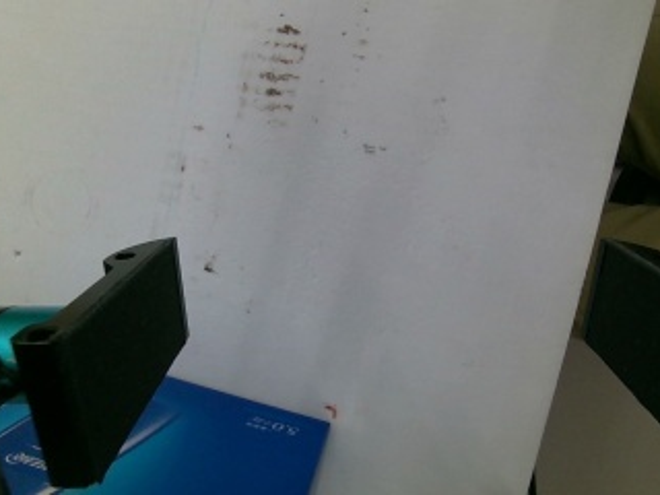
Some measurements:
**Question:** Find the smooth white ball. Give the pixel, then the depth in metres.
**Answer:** I can't spot any smooth white ball.

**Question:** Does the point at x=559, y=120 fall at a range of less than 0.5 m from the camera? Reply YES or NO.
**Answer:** YES

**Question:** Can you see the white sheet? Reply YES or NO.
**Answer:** YES

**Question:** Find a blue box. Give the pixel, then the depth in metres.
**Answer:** x=207, y=444, 0.26 m

